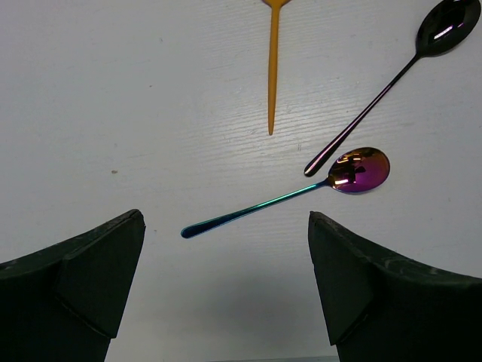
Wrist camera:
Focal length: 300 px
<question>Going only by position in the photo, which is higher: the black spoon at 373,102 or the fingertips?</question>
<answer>the black spoon at 373,102</answer>
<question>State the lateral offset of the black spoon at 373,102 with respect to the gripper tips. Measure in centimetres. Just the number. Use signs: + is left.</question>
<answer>-13.7</answer>
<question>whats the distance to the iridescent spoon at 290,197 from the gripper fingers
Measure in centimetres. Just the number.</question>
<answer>15.5</answer>
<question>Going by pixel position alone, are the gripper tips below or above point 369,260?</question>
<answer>above</answer>
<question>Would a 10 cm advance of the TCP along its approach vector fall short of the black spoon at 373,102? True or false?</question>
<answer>true</answer>
